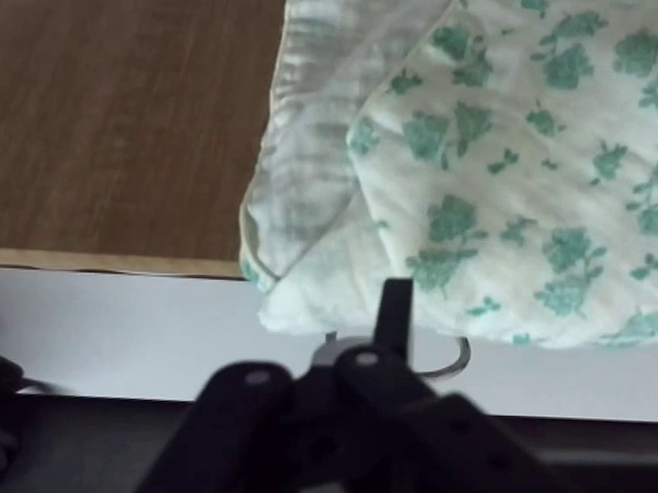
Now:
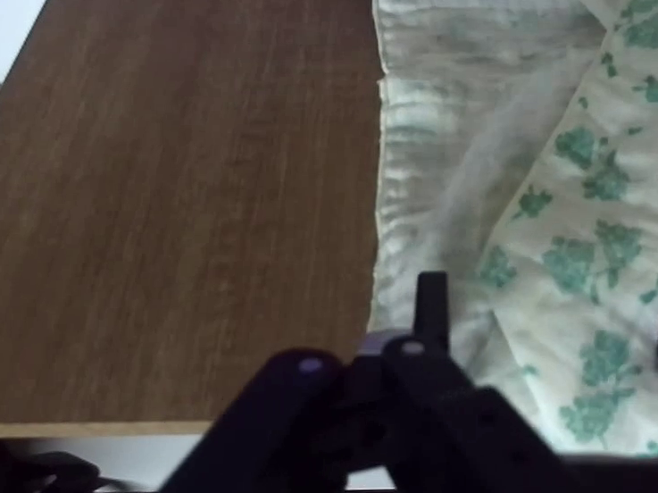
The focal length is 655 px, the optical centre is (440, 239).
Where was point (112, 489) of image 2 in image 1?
[35, 391]
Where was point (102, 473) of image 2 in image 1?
[25, 374]
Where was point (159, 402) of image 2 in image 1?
[48, 235]
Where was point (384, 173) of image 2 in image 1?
[282, 58]
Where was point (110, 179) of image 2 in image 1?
[20, 41]
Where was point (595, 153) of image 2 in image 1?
[469, 48]
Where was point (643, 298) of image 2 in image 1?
[491, 169]
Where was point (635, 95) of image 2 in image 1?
[512, 1]
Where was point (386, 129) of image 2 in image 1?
[289, 19]
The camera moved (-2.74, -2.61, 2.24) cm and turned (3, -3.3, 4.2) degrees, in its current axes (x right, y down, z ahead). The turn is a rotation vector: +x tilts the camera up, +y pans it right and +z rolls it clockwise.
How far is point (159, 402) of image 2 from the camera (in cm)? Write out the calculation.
Match in image 1: (48, 235)
Lens distortion: small
With the camera's turn undone = (48, 235) rotated by (-3, 3.3, -4.2) degrees = (99, 295)
Disparity in y = 295 − 402 = -107 px
Pixels from centre = 295 − 239 = 56 px
Depth = (focal length × move down − pixels from centre × move ahead) ÷ disparity = (655 × (-2.61) − 56 × 2.24) ÷ (-107) = (-1709.55 − 125.44) ÷ (-107) = -1834.99 ÷ (-107) = 17.1 cm
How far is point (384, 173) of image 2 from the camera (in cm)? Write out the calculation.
Match in image 1: (282, 58)
Lens distortion: small
With the camera's turn undone = (282, 58) rotated by (-3, 3.3, -4.2) degrees = (312, 107)
Disparity in x = 312 − 384 = -72 px
Pixels from centre = 312 − 440 = -128 px
Depth = (focal length × move right − pixels from centre × move ahead) ÷ disparity = (655 × (-2.74) − (-128) × 2.24) ÷ (-72) = (-1794.7 − (-286.72)) ÷ (-72) = -1507.98 ÷ (-72) = 20.9 cm
